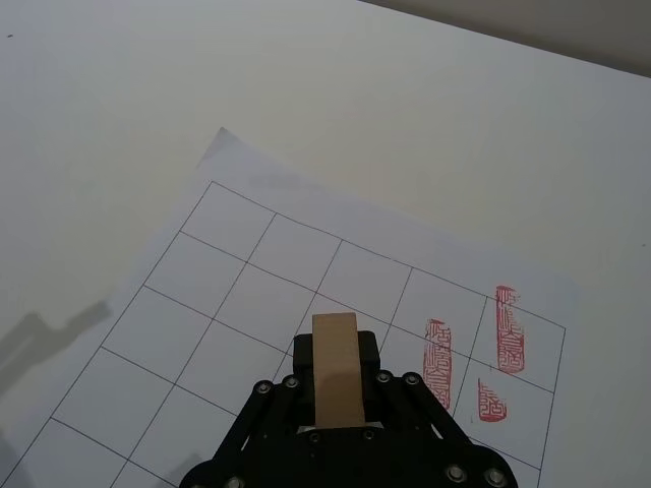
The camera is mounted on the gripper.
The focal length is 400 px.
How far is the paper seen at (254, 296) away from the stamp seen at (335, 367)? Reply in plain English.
The vector from the paper seen at (254, 296) to the stamp seen at (335, 367) has a length of 6.8cm.
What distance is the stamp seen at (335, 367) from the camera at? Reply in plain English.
Seen from the camera, the stamp seen at (335, 367) lies at a depth of 15.1cm.
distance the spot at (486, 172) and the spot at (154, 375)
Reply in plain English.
The distance separating the spot at (486, 172) and the spot at (154, 375) is roughly 20.1cm.
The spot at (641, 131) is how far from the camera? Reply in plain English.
Looking through the camera, the spot at (641, 131) is about 22.8cm away.
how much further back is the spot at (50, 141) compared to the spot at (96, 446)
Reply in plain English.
Compared with the spot at (96, 446), the spot at (50, 141) is farther from the lens by 5.1cm.
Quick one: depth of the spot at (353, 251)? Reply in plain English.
The spot at (353, 251) appears at a camera distance of 20.8cm.
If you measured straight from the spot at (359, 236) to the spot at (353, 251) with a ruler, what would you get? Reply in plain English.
The spot at (359, 236) and the spot at (353, 251) sit about 0.9cm from each other.
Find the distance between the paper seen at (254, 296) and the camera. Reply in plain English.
Looking through the camera, the paper seen at (254, 296) is about 20.3cm away.
